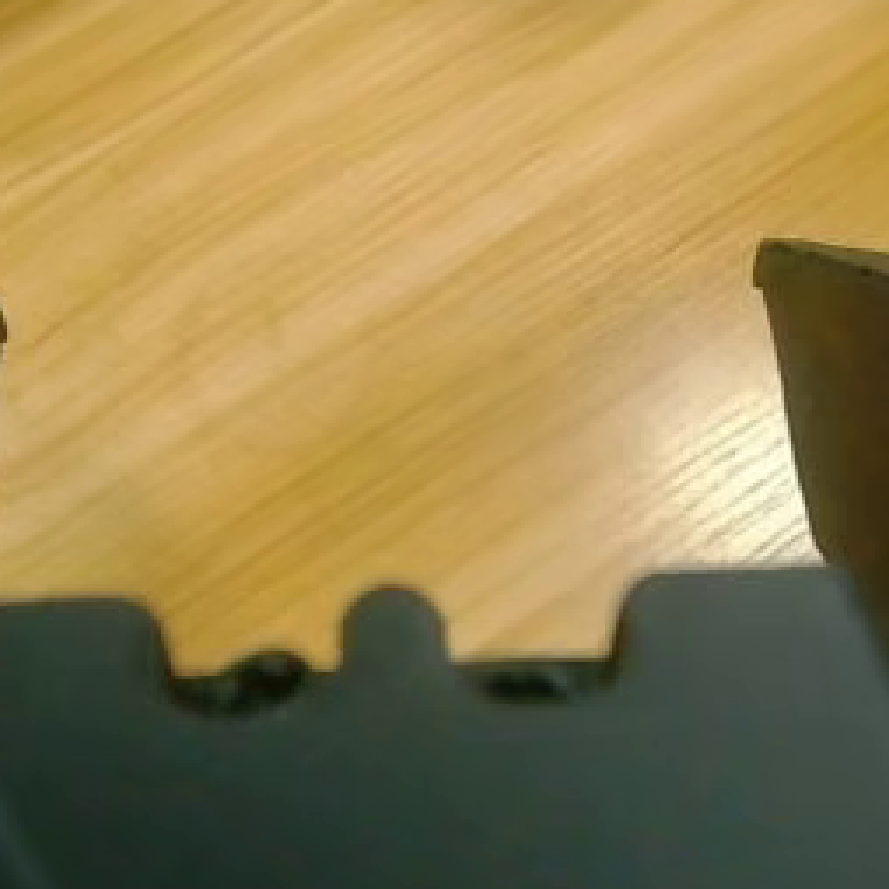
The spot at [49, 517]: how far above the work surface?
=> about 0.0 inches
